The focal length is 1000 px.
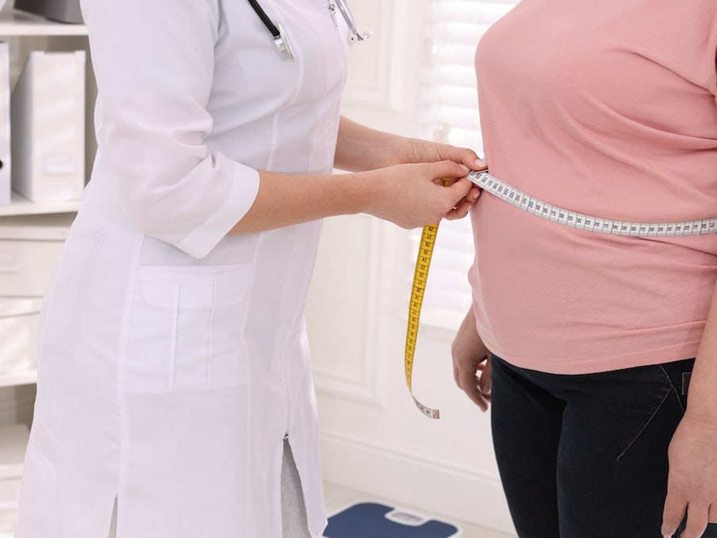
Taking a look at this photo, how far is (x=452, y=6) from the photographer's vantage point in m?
2.72

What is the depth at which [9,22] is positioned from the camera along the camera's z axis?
2376mm

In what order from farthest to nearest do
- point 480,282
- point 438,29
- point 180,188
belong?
point 438,29
point 480,282
point 180,188

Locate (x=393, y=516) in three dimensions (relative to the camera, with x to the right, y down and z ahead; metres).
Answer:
(0.10, 0.73, 2.95)

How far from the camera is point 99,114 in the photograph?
3.96 feet

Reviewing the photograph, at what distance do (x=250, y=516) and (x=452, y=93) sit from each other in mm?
1694

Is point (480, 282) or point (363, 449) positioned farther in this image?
point (363, 449)

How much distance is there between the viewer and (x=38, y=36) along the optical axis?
282 centimetres

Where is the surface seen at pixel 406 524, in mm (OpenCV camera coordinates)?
(139, 739, 2900)

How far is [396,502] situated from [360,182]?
1924 mm

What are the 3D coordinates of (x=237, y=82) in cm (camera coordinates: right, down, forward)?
(-15, -23, 122)

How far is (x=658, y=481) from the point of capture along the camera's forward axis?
4.06 feet

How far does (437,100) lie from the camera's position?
2796 mm

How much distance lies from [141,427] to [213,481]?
0.12 m

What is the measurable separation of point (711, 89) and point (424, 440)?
202cm

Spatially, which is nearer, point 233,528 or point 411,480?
point 233,528

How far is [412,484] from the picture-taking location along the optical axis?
3054 mm

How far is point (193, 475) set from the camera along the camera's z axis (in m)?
1.30

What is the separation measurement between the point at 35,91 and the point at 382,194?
1.36 meters

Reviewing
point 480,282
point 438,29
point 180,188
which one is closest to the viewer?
point 180,188

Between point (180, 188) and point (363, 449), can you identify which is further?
point (363, 449)

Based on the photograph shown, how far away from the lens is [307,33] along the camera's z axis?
4.14 ft

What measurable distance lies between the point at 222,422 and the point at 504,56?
600 mm
